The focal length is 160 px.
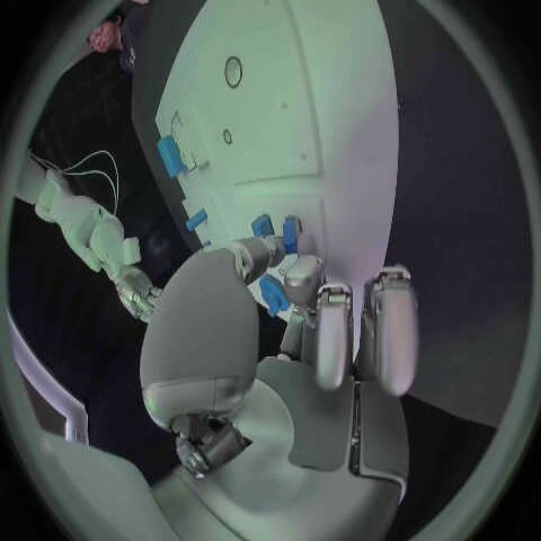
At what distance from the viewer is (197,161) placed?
0.16 m

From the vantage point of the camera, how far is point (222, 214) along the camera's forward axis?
8.62 inches

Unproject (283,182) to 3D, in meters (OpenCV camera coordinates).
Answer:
(0.009, -0.061, 0.124)

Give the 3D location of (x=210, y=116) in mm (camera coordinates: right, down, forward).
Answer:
(-68, -132, 125)

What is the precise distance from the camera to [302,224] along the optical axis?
0.13 meters

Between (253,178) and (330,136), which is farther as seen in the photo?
(253,178)

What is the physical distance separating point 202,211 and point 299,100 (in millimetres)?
210

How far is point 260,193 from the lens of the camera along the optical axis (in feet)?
0.48

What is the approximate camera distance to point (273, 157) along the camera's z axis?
0.359 ft

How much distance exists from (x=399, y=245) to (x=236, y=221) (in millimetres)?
188

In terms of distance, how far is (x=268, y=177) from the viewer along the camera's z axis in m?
0.12

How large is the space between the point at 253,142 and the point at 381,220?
0.369 feet

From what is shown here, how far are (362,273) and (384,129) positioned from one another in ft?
0.30

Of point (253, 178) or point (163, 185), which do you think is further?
point (163, 185)

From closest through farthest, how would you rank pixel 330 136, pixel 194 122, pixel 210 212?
pixel 330 136
pixel 194 122
pixel 210 212

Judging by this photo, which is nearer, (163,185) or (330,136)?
(330,136)

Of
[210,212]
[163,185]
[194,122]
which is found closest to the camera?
[194,122]

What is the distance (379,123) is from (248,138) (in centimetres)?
10.1

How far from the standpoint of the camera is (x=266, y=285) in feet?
0.77

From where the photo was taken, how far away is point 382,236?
94 millimetres

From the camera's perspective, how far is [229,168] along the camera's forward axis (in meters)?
0.15

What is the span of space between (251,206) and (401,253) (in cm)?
14.9

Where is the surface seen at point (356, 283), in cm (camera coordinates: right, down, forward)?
(7.8, 1.0, 13.0)
